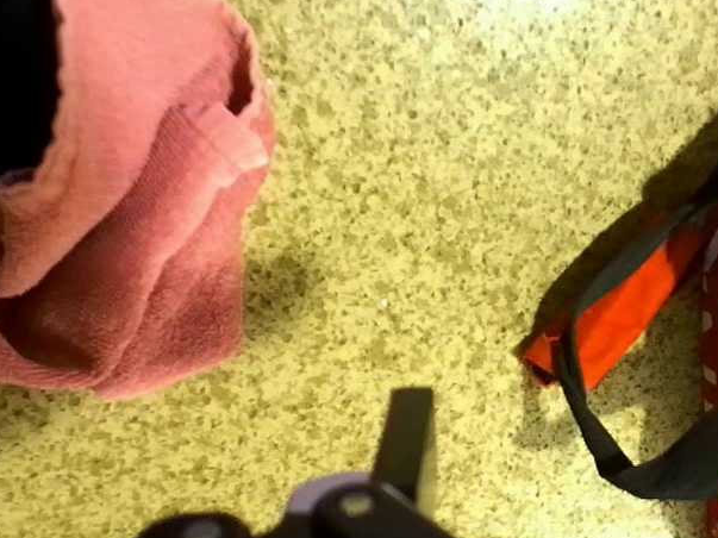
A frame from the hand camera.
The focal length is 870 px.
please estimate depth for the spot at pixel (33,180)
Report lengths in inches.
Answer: 11.4
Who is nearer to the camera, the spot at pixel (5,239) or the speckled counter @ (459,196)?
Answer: spot at pixel (5,239)
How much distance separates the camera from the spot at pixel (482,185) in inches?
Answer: 16.2
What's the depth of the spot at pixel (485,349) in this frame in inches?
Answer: 17.2
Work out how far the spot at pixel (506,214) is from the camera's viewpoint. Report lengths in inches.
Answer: 16.4
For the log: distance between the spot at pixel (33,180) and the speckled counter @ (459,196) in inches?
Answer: 7.5
